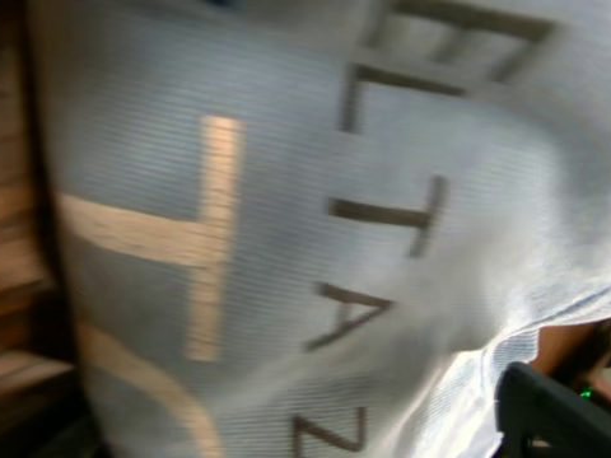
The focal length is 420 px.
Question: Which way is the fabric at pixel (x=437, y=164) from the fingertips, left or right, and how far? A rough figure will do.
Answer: Just about 0.02 m to the right.

